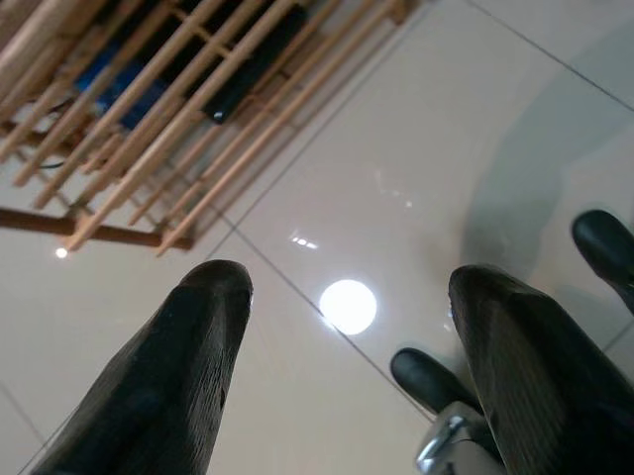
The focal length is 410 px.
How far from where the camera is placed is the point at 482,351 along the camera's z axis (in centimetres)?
8.5

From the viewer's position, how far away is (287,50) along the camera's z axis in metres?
0.68

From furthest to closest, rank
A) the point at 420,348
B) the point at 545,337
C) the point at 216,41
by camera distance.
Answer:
the point at 420,348 → the point at 216,41 → the point at 545,337

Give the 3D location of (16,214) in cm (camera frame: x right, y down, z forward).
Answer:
(-32.0, -2.5, 41.8)

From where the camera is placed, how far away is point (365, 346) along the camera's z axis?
0.67m

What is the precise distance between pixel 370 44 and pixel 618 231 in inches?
19.61

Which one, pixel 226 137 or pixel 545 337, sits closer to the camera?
pixel 545 337

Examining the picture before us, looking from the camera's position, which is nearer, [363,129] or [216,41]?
[216,41]

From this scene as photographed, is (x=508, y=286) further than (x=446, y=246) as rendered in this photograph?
No

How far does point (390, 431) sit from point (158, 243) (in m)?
0.48

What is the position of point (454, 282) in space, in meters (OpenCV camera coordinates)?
(0.033, 0.011, 0.099)

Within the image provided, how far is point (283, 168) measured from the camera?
723 millimetres

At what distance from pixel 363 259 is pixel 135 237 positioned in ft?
1.18

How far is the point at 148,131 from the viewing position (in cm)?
46.7

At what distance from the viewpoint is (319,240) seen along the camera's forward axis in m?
0.70

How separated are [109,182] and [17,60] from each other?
23.5 centimetres

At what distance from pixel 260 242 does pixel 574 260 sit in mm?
510

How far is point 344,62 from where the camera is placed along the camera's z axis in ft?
2.33

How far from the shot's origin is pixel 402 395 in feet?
2.12

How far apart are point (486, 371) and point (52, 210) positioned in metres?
0.56

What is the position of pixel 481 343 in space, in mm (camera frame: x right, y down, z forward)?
(34, 22, 85)

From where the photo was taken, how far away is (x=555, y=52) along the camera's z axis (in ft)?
2.15

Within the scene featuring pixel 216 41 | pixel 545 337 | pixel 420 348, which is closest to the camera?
pixel 545 337
